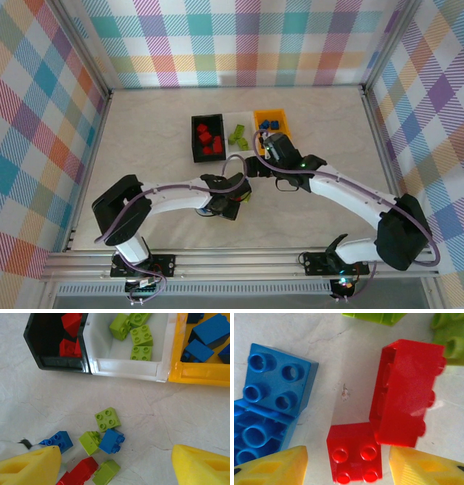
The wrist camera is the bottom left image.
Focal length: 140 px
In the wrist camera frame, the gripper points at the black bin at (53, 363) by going up.
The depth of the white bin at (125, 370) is 21.2 cm.
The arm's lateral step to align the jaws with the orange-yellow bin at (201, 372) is 10.8 cm right.
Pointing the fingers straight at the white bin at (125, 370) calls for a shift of 1.7 cm right and 1.8 cm up.
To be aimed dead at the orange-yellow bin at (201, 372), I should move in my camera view up.
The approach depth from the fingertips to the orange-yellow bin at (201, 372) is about 10.4 cm.
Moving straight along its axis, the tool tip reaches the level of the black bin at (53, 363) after 19.5 cm.
